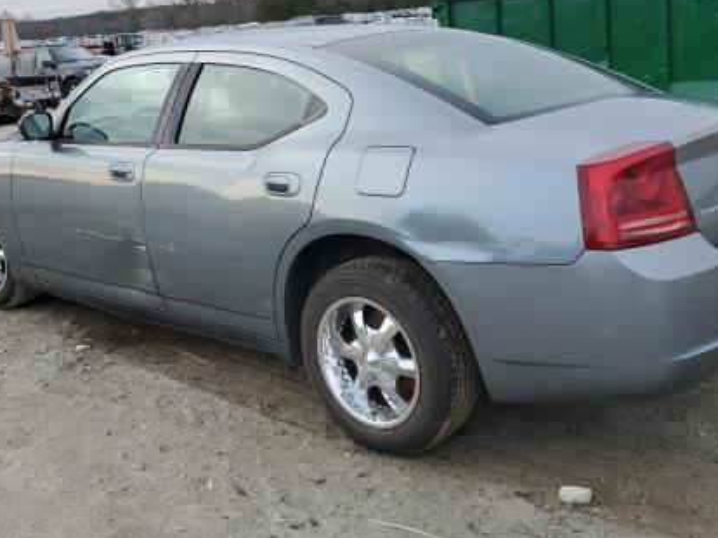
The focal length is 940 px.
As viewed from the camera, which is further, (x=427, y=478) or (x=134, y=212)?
(x=134, y=212)

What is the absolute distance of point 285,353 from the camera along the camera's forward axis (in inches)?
154

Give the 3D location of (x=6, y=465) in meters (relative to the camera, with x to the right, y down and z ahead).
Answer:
(-1.42, 0.79, 3.83)

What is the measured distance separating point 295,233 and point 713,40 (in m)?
9.54

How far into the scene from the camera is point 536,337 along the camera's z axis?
10.1ft

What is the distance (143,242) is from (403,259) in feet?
4.70

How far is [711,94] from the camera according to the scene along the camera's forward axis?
1146 cm

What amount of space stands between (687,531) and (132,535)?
1.84 metres

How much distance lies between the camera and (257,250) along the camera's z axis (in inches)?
148

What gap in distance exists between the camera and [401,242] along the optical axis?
128 inches

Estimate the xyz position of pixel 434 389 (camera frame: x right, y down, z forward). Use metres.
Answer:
(0.26, 0.42, 3.32)

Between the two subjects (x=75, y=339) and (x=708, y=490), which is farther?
(x=75, y=339)

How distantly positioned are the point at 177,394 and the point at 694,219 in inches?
97.8

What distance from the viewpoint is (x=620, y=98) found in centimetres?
375

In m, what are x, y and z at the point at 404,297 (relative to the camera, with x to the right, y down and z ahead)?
(0.16, 0.10, 3.29)

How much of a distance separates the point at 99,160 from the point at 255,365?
4.08 ft

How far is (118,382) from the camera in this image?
459 centimetres

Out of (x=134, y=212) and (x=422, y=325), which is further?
(x=134, y=212)

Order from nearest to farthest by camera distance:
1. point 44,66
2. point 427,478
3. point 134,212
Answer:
point 427,478 < point 134,212 < point 44,66

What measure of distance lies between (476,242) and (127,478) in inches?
65.3

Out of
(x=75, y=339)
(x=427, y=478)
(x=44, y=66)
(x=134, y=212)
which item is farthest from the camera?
(x=44, y=66)

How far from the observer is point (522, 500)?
3.31 meters

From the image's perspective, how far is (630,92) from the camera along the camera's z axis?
154 inches
